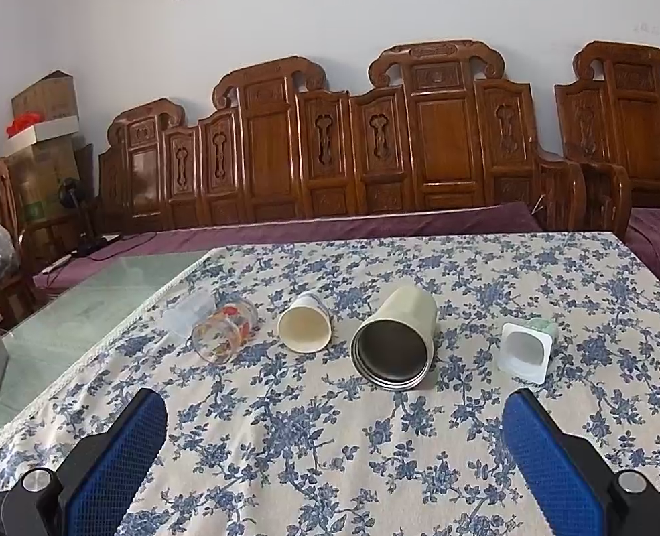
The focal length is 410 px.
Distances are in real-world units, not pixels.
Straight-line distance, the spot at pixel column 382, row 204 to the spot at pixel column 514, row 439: 1.5 m.
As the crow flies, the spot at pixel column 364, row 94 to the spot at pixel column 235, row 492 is 1.5 m.
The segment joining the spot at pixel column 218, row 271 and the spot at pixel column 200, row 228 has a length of 1.0 m.
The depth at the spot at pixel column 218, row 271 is 0.9 m.
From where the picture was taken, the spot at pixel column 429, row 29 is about 1.4 m away.
